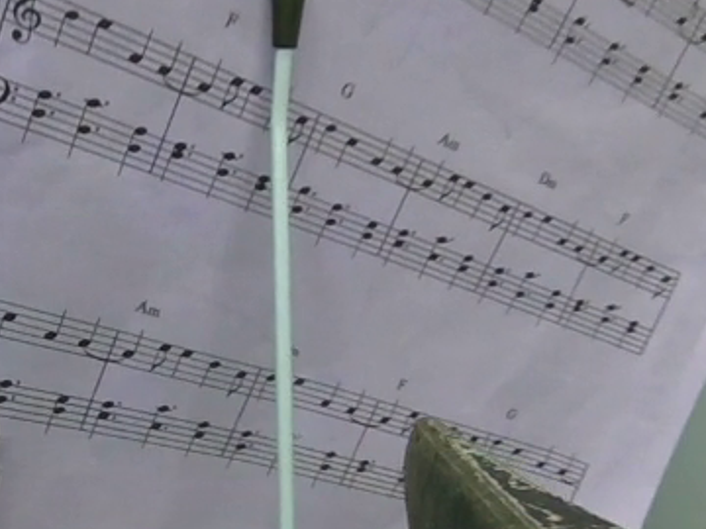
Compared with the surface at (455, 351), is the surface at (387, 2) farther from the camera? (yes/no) No
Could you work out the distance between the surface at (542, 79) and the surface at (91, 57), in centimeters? 9.3
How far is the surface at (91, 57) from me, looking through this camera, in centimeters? 13.9
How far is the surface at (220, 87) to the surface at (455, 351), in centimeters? 8.4
